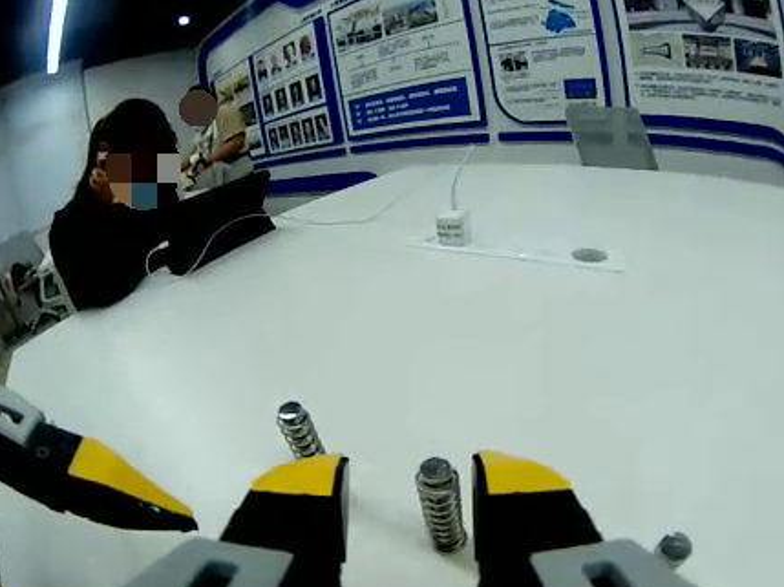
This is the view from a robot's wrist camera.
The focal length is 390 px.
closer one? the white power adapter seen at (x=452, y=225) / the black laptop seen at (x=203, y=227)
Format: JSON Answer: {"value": "white power adapter"}
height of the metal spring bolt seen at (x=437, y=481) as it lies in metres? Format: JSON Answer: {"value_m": 0.058}
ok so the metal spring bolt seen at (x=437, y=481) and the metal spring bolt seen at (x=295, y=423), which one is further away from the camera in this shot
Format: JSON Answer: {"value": "metal spring bolt seen at (x=295, y=423)"}
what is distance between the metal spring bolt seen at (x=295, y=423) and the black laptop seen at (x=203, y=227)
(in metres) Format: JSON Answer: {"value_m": 0.553}
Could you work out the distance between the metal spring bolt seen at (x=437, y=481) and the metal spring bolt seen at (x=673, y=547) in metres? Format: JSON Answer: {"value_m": 0.082}
